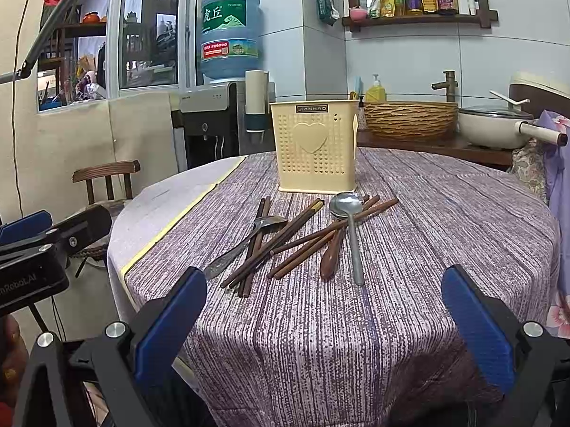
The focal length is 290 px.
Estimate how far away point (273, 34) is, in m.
1.154
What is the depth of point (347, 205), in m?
0.375
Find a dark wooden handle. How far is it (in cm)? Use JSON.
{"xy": [328, 263], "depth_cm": 27.1}
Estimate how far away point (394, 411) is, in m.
0.196
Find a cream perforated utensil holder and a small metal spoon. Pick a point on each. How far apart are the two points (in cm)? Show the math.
Cream perforated utensil holder: at (316, 134), depth ≈ 46.4 cm
Small metal spoon: at (345, 205), depth ≈ 37.5 cm
Difference in the image plane ≈ 11.4 cm
Depth difference = 46.4 − 37.5 = 8.9 cm
Straight-line distance = √(difference in the image plane² + depth difference²) = √(11.4² + 8.9²) = 14.5 cm
